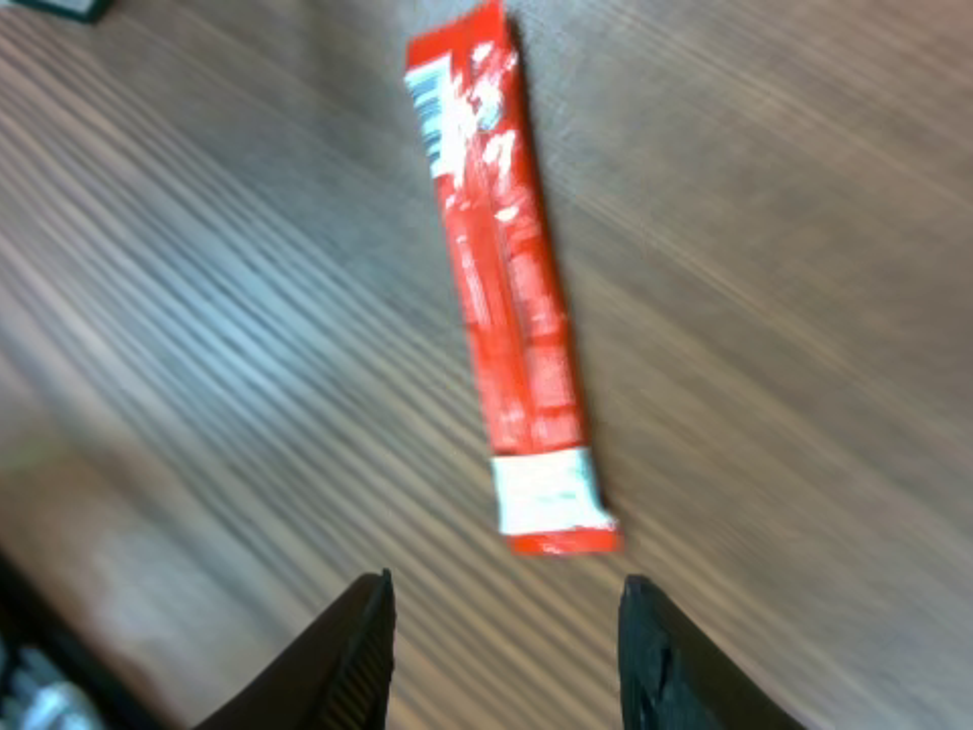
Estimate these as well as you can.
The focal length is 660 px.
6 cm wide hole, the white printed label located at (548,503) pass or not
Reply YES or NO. YES.
